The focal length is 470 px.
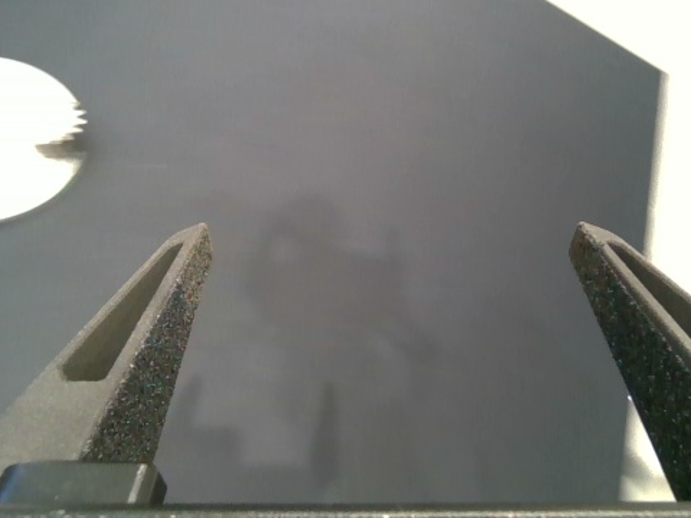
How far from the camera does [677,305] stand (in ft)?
0.306

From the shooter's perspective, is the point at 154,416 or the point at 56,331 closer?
the point at 154,416

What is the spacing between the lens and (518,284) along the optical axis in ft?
1.425

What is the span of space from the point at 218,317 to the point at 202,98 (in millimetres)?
192

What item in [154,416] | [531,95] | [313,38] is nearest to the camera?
[154,416]

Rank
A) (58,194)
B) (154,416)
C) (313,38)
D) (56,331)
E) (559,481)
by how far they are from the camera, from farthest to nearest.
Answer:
(313,38) > (559,481) > (58,194) > (56,331) > (154,416)

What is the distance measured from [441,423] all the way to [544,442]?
98mm

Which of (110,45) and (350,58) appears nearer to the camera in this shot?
(110,45)

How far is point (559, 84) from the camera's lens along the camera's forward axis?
52.7 cm

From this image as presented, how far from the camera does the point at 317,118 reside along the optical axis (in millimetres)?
429

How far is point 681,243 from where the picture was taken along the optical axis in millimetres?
505

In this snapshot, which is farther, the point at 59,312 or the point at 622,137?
the point at 622,137

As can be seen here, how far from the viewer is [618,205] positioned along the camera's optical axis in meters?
0.497

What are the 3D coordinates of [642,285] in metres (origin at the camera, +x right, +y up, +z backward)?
(0.063, -0.006, -0.099)

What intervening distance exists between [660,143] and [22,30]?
655 millimetres

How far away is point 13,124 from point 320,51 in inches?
10.52

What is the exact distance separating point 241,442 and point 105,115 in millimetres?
277

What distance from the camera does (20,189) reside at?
336 mm

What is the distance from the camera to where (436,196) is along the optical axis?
438 mm

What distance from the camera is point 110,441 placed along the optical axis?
0.072 meters

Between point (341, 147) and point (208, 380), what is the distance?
23.1cm

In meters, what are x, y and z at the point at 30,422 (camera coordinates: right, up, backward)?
(-0.047, -0.024, -0.069)

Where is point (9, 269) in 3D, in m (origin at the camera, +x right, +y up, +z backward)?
(-0.235, -0.008, -0.325)
